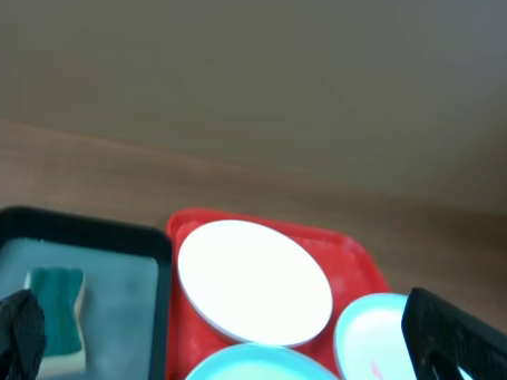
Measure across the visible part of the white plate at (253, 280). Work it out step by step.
True size ≈ 18.2 cm
Edges: (178, 258), (331, 310)
Size in pixels = √((331 - 178)² + (310 - 258)²) = 162 px
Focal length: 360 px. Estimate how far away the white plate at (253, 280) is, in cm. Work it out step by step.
Depth = focal length × true size / size in pixels = 360 × 18.2 / 162 = 40.4 cm
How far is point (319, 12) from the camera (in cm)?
55.5
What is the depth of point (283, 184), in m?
0.671
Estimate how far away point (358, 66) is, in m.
0.609
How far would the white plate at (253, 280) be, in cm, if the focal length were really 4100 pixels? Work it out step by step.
Depth = focal length × true size / size in pixels = 4100 × 18.2 / 162 = 460.6 cm
